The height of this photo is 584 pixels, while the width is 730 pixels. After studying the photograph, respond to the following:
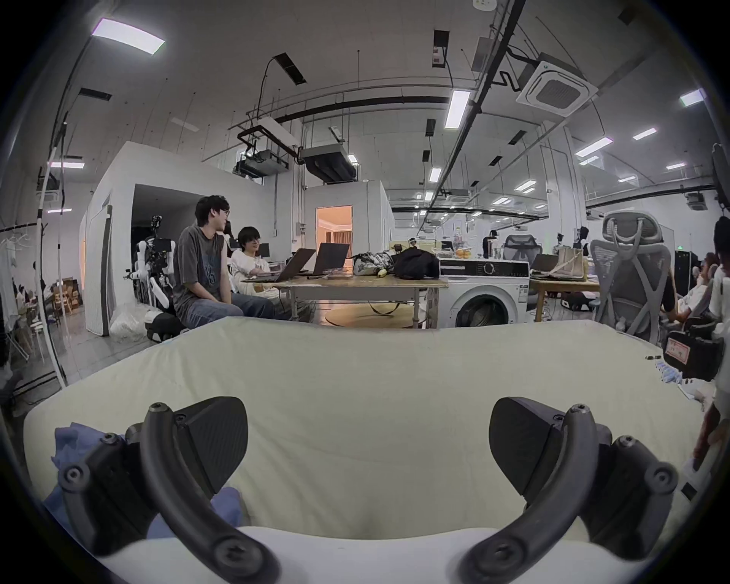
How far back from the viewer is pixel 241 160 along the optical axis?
14.101 feet

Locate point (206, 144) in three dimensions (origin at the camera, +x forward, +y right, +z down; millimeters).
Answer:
(4072, -4508, -4203)

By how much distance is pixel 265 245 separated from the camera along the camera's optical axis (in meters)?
5.136

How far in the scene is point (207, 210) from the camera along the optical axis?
1077 millimetres

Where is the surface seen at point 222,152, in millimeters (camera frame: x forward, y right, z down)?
(4273, -3928, -3851)

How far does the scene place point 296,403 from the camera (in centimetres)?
37.8

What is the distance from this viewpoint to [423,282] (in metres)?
1.033

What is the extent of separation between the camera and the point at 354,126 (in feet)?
17.979

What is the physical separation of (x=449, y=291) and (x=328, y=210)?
5.905m

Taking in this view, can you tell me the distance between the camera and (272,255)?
5621 mm

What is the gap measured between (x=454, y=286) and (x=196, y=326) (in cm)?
150.4

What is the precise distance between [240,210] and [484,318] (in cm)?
556.6

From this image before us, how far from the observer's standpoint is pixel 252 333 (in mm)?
771

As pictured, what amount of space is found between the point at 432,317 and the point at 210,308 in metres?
1.289

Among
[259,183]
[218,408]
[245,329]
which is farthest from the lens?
[259,183]

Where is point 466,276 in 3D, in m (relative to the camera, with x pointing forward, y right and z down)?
(1.121, 0.565, -0.092)

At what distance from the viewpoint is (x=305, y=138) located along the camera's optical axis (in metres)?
5.125

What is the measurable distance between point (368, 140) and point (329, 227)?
3.463m

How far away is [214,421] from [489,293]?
1306 millimetres

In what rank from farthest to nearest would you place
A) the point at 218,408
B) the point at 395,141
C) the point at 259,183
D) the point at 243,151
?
the point at 395,141 > the point at 259,183 > the point at 243,151 > the point at 218,408

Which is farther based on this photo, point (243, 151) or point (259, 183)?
point (259, 183)

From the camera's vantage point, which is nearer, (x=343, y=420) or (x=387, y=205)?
(x=343, y=420)

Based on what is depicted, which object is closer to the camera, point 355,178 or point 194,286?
point 194,286
